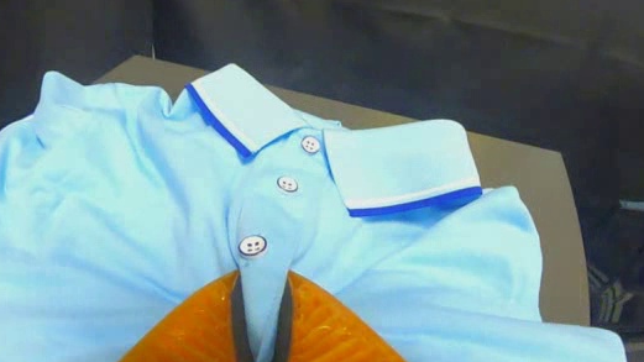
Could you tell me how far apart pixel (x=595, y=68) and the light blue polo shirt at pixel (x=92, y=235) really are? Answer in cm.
85.0 centimeters

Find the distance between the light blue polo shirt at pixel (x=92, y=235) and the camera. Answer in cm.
16.2 centimeters

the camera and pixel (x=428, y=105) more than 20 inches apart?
Yes

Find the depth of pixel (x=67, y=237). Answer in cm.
15.8 centimeters

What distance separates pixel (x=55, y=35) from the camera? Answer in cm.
55.5 centimeters

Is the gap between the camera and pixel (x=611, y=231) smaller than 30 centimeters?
No

